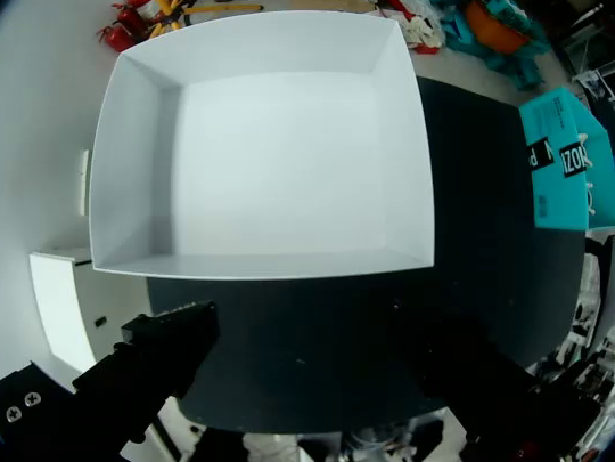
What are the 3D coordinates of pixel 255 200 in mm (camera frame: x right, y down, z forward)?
(-74, -44, 339)

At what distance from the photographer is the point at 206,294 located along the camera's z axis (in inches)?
13.56

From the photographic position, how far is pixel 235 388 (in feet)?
1.166

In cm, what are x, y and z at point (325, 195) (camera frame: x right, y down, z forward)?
(2.5, -5.0, 34.1)

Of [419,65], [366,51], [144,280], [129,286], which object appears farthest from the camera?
[419,65]

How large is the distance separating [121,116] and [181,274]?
0.241m

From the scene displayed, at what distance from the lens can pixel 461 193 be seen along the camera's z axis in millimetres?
349

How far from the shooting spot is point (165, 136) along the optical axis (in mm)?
328

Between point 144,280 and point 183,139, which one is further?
point 144,280

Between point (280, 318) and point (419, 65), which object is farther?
point (419, 65)

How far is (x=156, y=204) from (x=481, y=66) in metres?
1.950

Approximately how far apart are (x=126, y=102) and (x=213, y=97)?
14.5 centimetres

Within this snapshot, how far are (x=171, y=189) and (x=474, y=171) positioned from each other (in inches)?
20.39

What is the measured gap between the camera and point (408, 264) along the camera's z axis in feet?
0.744

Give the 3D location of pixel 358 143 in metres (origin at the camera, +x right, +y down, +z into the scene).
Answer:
(0.076, -0.131, 0.338)

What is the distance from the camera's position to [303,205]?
341mm

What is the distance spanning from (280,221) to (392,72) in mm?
258

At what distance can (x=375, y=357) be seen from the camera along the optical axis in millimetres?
358

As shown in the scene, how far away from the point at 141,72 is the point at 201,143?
0.546ft

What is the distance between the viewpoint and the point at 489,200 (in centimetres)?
35.2

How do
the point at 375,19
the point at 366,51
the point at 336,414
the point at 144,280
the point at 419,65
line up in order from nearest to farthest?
the point at 375,19 < the point at 366,51 < the point at 336,414 < the point at 144,280 < the point at 419,65

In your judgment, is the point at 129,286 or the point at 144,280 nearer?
the point at 129,286

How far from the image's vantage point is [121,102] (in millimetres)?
221
